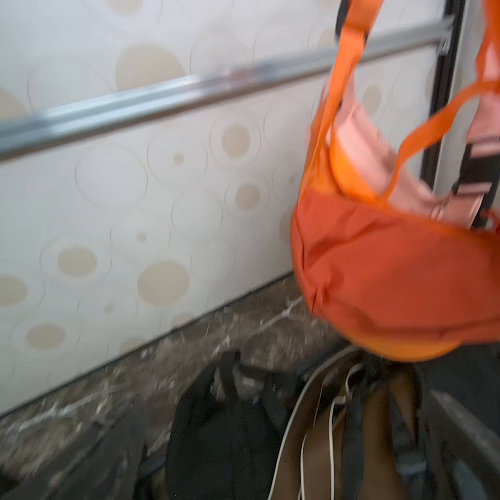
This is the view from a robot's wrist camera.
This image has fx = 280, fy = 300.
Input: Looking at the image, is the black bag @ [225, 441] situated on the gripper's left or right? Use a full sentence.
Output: With respect to the fingers, the black bag @ [225, 441] is located on the left.
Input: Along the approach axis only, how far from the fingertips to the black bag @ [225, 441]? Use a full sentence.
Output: In the pointing direction, the distance still to close between the jaws and the black bag @ [225, 441] is 175 millimetres.
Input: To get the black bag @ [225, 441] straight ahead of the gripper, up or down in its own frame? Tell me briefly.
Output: Move the gripper down.
